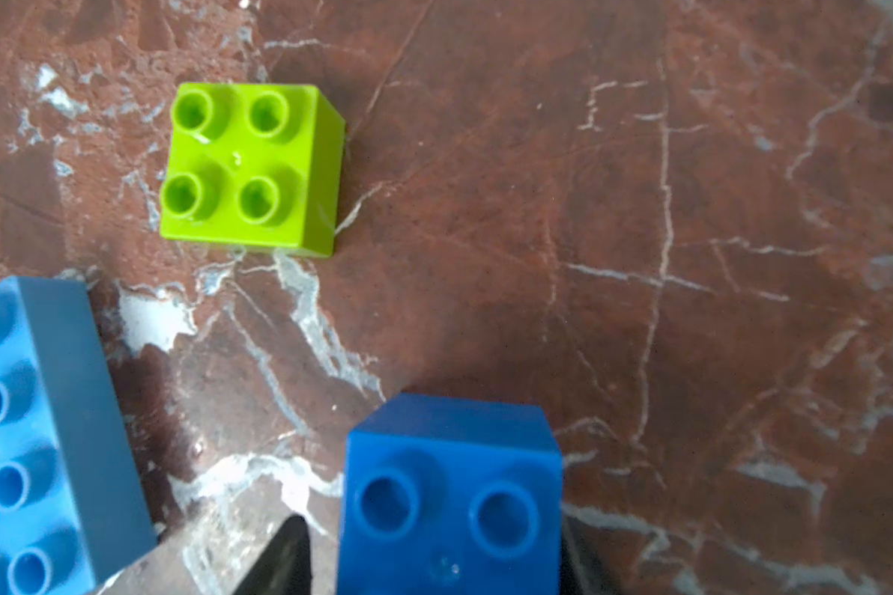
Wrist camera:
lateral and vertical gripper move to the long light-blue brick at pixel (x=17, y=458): left: 8cm, then up: 1cm
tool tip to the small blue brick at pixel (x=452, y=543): 3cm
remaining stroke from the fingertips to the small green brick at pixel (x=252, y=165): 4cm
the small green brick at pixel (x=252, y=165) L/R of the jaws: left
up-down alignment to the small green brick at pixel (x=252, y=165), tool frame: up: 6cm
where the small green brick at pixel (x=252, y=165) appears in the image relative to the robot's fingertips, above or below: above
